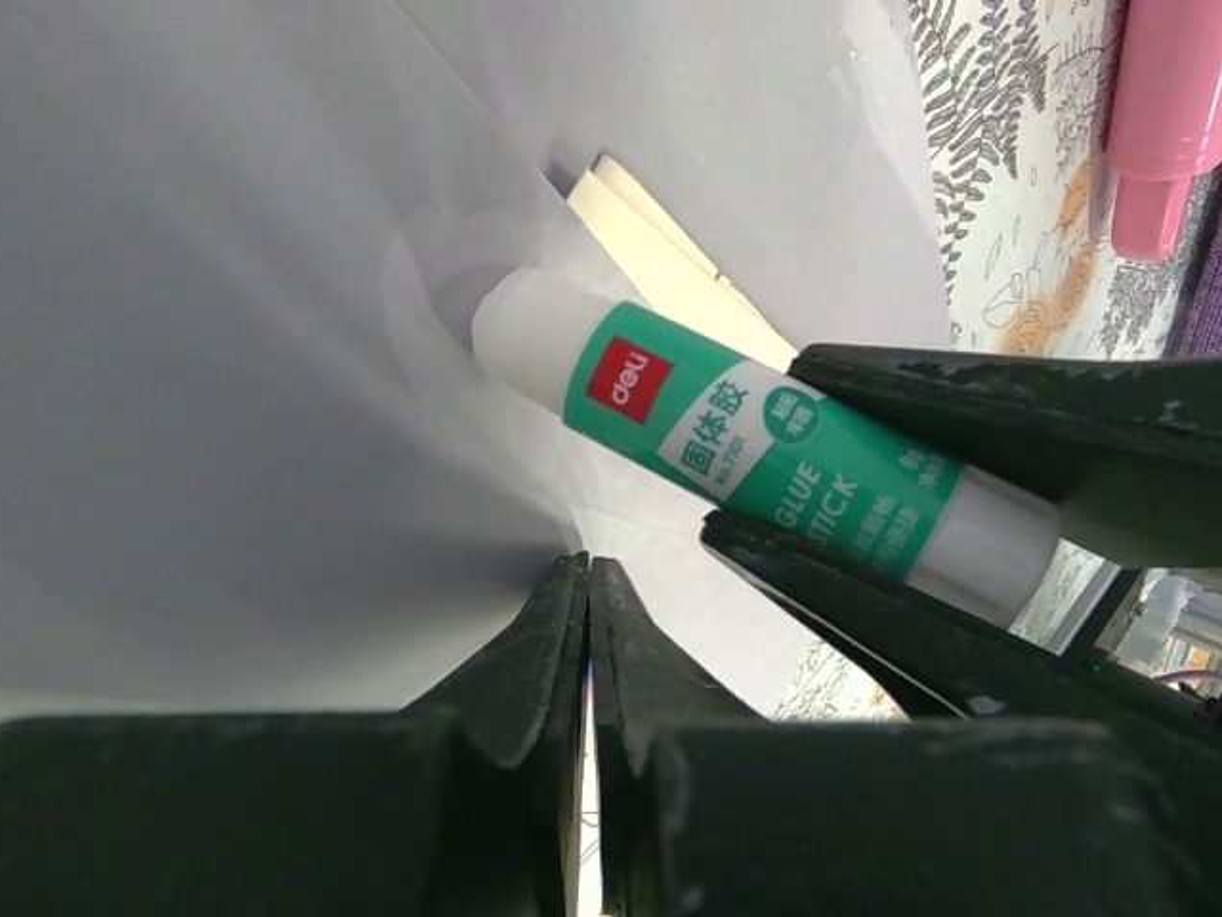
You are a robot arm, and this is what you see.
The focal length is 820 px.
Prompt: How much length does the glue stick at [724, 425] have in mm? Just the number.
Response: 79

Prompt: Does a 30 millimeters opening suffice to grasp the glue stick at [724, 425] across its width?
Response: Yes

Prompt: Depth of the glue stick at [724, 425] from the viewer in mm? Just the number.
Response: 99

